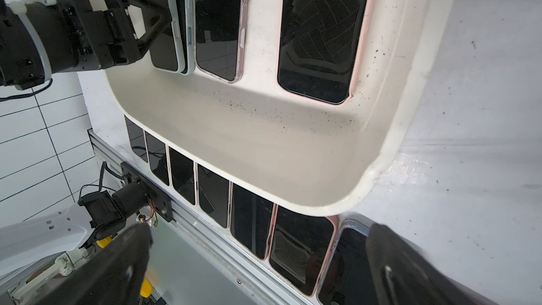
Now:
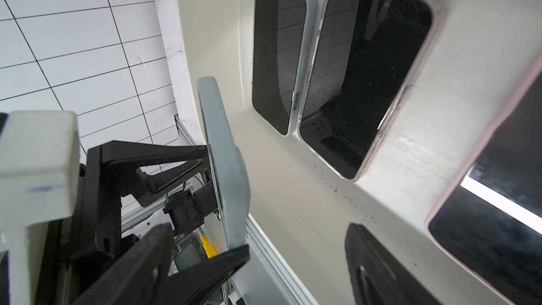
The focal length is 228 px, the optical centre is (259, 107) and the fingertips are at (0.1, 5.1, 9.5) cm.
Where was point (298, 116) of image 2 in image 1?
[194, 50]
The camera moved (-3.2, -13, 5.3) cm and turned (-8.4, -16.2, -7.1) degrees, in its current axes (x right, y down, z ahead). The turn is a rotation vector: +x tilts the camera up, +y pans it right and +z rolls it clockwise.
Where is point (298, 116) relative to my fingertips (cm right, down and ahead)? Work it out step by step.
Match in image 1: (194, 50)
Lens distortion: small
Corrected for the turn = (194, 50) rotated by (8.4, 16.2, 7.1) degrees = (268, 12)
Disparity in y = 12 - 116 = -104 px
Pixels from centre = 12 - 107 = -95 px
Depth = (focal length * move down - pixels from centre * move ahead) / disparity = (228 * (-13) - (-95) * 5.3) / (-104) = (-2964 - (-503.5)) / (-104) = -2460.5 / (-104) = 23.7 cm
Right of the camera = (x - centre x) * depth / focal length = (298 - 259) * 23.7 / 228 = 4.1 cm
Down from the camera = (y - centre y) * depth / focal length = (116 - 107) * 23.7 / 228 = 0.9 cm
Offset = (right, down, depth) - fingertips = (4.1, 0.9, 23.7) - (0.1, 5.1, 9.5) = (4.0, -4.2, 14.2) cm
Between the fingers? no
